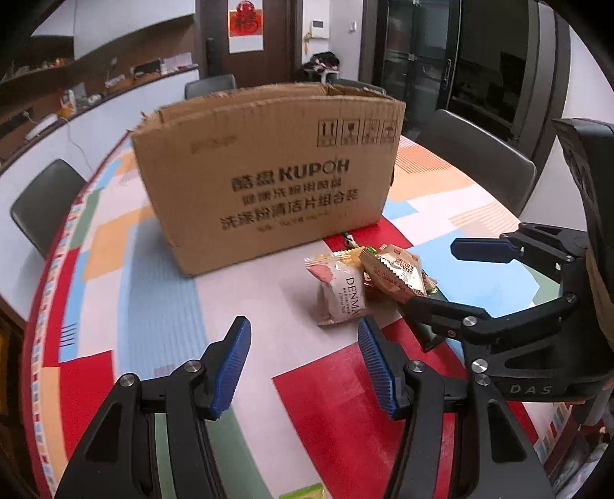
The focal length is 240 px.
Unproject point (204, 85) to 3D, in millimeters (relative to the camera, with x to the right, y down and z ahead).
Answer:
(-680, -1202, 1175)

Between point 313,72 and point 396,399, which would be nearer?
point 396,399

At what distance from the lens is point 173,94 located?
1243 mm

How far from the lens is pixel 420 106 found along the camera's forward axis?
1220 millimetres

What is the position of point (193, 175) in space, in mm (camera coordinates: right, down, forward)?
(-79, -61, 147)

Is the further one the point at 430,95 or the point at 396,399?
the point at 430,95

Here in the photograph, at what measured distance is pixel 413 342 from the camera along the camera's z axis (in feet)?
0.592

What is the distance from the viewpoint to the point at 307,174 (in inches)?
7.33

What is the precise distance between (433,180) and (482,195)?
4.72 inches

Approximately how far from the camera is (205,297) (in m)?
0.208

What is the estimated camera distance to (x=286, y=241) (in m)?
0.235

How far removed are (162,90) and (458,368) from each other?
2.085 metres

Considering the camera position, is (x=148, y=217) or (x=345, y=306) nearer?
(x=345, y=306)

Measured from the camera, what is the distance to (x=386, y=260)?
164mm

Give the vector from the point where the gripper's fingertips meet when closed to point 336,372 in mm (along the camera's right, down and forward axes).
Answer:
(25, 51, 36)

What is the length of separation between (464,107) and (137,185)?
136.13 inches

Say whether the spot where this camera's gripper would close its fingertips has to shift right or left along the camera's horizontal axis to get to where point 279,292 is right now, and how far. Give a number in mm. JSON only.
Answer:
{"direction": "left", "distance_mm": 23}

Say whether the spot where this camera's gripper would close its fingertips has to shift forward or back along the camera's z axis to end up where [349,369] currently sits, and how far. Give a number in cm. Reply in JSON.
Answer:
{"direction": "forward", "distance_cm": 3.7}

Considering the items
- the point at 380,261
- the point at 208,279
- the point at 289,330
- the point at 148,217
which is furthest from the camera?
the point at 148,217

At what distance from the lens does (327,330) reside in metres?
0.190

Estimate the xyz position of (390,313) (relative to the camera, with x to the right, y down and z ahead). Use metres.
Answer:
(0.078, 0.047, 0.200)

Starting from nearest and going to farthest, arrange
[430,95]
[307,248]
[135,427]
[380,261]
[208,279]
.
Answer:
[135,427] < [380,261] < [208,279] < [307,248] < [430,95]

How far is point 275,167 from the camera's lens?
0.560 ft

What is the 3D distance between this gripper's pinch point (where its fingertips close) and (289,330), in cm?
6.4

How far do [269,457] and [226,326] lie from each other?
0.376 ft

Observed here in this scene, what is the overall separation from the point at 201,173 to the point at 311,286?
0.137m

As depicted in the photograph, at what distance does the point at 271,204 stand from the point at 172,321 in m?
0.139
